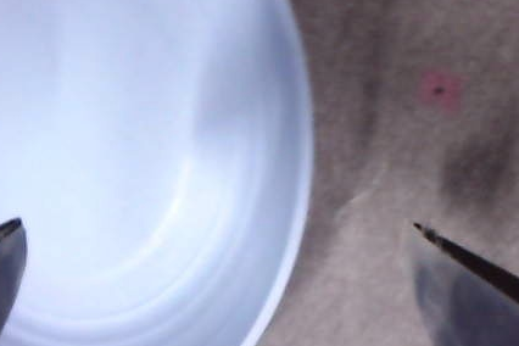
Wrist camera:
Prompt: Given the gripper's current pointing direction, how far ahead of the fingertips is the blue plate at (60, 118)?
Response: 7.2 centimetres

Prompt: Say whether the arm needs to shift left or right to align with the blue plate at (60, 118).
Response: Left

